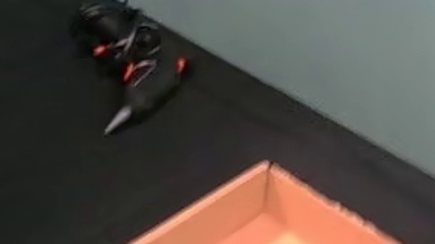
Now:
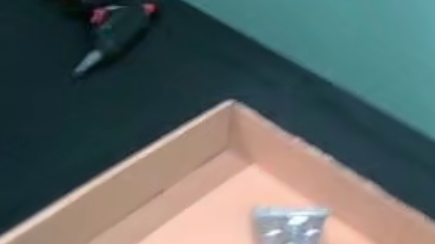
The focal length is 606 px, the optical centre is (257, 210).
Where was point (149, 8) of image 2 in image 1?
[181, 64]
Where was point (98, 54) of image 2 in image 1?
[129, 112]
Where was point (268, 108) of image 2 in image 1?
[304, 169]
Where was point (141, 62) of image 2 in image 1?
[172, 120]
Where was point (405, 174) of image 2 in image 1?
out of view
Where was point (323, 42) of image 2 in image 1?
[357, 94]
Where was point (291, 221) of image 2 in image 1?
out of view
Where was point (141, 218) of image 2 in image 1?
out of view
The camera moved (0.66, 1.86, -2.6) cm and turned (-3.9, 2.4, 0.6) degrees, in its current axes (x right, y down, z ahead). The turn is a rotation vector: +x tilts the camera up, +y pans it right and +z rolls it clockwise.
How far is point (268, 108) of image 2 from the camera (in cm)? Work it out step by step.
Match in image 1: (304, 169)
Lens distortion: small
With the camera's turn undone = (304, 169) rotated by (3.9, -2.4, -0.6) degrees = (278, 127)
Disparity in y = 127 - 108 = 19 px
Pixels from centre = 127 - 210 = -83 px
Depth = (focal length * move down - pixels from centre * move ahead) / disparity = (606 * 1.86 - (-83) * (-2.6)) / 19 = (1127.16 - 215.8) / 19 = 911.36 / 19 = 48.0 cm
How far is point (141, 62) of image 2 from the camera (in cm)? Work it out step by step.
Match in image 1: (172, 120)
Lens distortion: small
With the camera's turn undone = (172, 120) rotated by (3.9, -2.4, -0.6) degrees = (144, 78)
Disparity in y = 78 - 62 = 16 px
Pixels from centre = 78 - 210 = -132 px
Depth = (focal length * move down - pixels from centre * move ahead) / disparity = (606 * 1.86 - (-132) * (-2.6)) / 16 = (1127.16 - 343.2) / 16 = 783.96 / 16 = 49.0 cm
